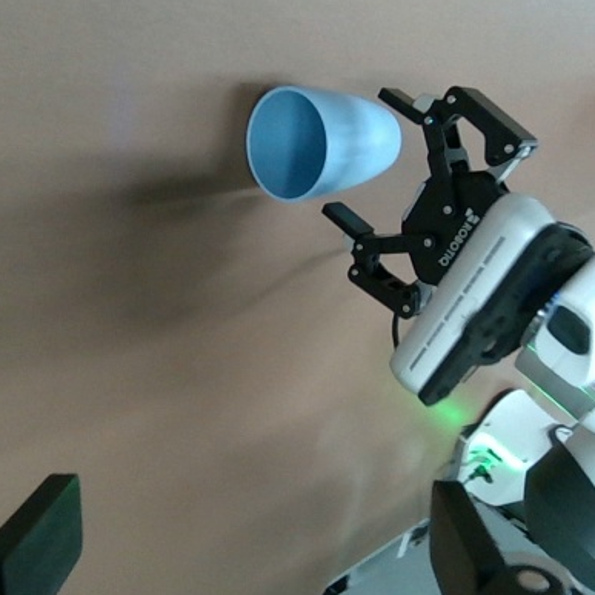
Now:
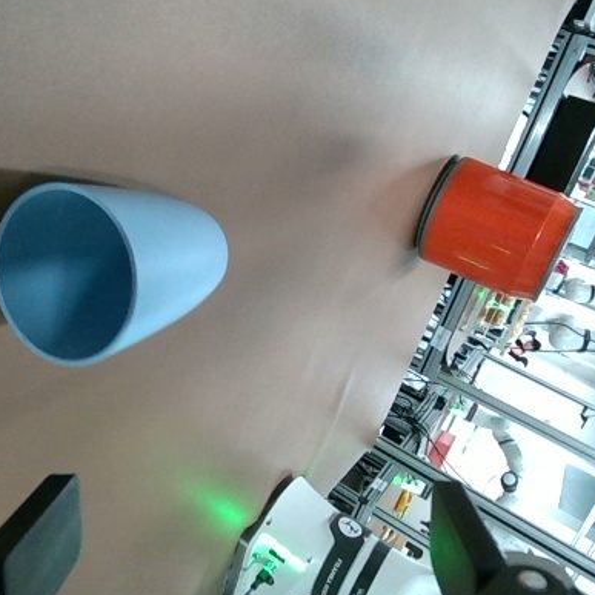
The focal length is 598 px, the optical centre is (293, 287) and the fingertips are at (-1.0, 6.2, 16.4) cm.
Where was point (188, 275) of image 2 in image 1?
[368, 151]
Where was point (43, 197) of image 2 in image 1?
[274, 98]
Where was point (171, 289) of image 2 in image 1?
[355, 157]
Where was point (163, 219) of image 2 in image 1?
[351, 110]
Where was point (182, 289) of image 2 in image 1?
[363, 160]
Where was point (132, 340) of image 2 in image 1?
[328, 187]
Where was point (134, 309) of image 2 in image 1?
[326, 164]
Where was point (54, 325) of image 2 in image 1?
[283, 183]
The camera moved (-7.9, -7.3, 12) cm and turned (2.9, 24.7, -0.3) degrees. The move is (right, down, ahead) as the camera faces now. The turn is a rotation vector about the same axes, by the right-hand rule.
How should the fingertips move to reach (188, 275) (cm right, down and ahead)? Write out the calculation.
Same point in image 1: (368, 151)
Lens distortion: small
Corrected for the turn = (368, 151) rotated by (-2.9, -24.7, 0.3) degrees = (105, 178)
Shift in y = 178 − 275 = -97 px
Pixels from centre = 178 − 287 = -109 px
Depth = (focal length × move down − pixels from centre × move ahead) / shift = (598 × (-7.3) − (-109) × 12) / (-97) = (-4365.4 − (-1308)) / (-97) = -3057.4 / (-97) = 31.5 cm
Right of the camera = (x − centre x) × depth / focal length = (188 − 293) × 31.5 / 598 = -5.5 cm
Down from the camera = (y − centre y) × depth / focal length = (275 − 287) × 31.5 / 598 = -0.6 cm
Offset = (right, down, depth) − fingertips = (-5.5, -0.6, 31.5) − (-1.0, 6.2, 16.4) = (-4.5, -6.8, 15.1) cm
Would closing now pinch that exact spot? no
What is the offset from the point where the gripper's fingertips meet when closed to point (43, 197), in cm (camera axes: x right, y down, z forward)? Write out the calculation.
Same point in image 1: (274, 98)
Lens distortion: small
Corrected for the turn = (274, 98) rotated by (-2.9, -24.7, 0.3) degrees = (-2, 111)
Shift in y = 111 − 197 = -86 px
Pixels from centre = 111 − 287 = -176 px
Depth = (focal length × move down − pixels from centre × move ahead) / shift = (598 × (-7.3) − (-176) × 12) / (-86) = (-4365.4 − (-2112)) / (-86) = -2253.4 / (-86) = 26.2 cm
Right of the camera = (x − centre x) × depth / focal length = (43 − 293) × 26.2 / 598 = -11.0 cm
Down from the camera = (y − centre y) × depth / focal length = (197 − 287) × 26.2 / 598 = -3.9 cm
Offset = (right, down, depth) − fingertips = (-11.0, -3.9, 26.2) − (-1.0, 6.2, 16.4) = (-10.0, -10.1, 9.8) cm
Would closing now pinch that exact spot? no
